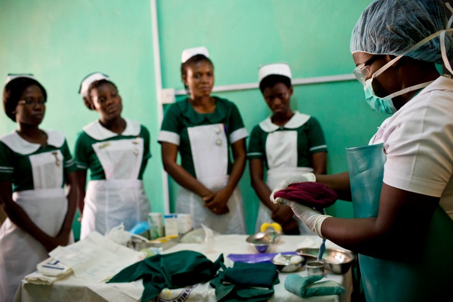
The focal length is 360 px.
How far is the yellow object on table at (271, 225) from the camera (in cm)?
195.5
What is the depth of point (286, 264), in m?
1.416
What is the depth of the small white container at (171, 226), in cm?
207.6
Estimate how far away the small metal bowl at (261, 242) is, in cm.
177.7
